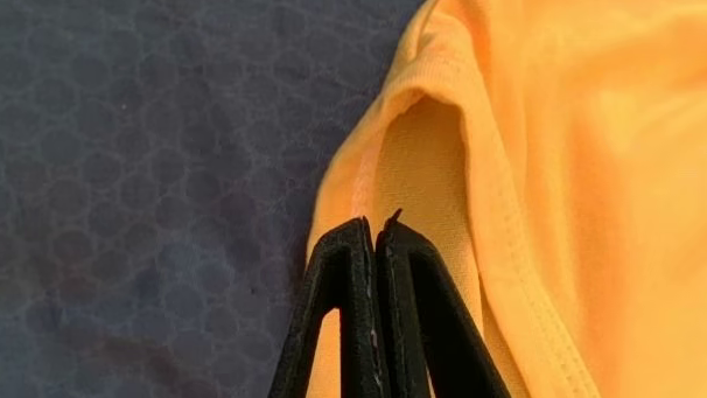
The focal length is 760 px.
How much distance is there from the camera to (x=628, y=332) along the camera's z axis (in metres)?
0.164

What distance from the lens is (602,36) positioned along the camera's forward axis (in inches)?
6.56

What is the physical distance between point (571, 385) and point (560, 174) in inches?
1.77

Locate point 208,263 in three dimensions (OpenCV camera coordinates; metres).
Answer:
(-0.029, 0.013, 0.147)

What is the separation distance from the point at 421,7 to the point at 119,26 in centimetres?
5.9

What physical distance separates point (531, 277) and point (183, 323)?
0.226ft

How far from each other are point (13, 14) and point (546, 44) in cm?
10.5

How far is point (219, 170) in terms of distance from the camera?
0.490 feet

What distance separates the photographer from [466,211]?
0.150 meters

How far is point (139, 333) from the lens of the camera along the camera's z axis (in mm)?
141

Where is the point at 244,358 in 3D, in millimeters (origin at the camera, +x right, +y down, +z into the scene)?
(-22, 32, 148)

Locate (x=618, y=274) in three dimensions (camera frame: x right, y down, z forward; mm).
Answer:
(56, 16, 164)

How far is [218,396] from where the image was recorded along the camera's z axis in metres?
0.145

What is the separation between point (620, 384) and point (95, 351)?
0.358ft

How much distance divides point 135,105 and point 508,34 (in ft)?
0.245

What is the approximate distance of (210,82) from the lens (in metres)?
0.150

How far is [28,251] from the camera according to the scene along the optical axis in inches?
5.35

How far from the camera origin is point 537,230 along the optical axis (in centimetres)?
16.2
